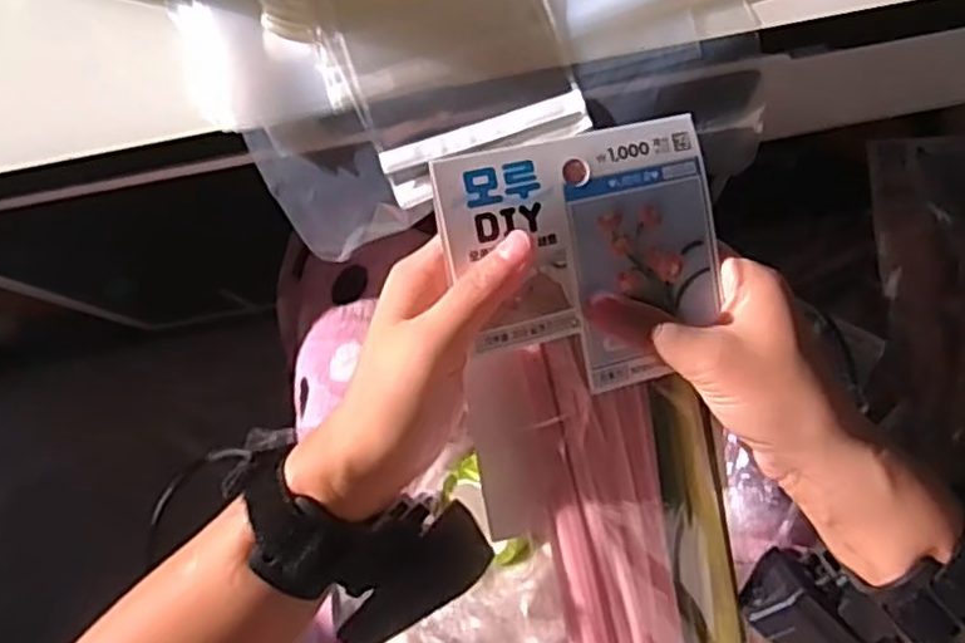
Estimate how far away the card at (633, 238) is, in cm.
32.5
